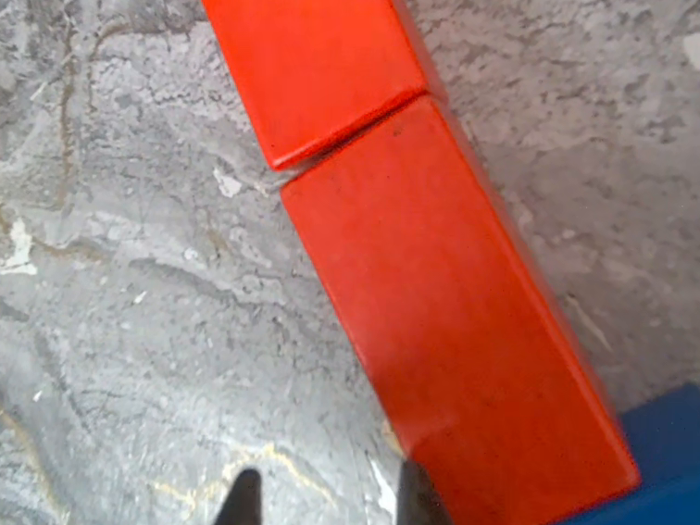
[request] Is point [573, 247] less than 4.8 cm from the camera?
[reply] No.
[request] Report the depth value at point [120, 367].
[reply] 14.9 cm.
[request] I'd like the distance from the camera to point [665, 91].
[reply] 10.9 cm.
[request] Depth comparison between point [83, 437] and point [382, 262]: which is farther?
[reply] Point [83, 437].
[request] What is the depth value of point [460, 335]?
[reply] 9.7 cm.
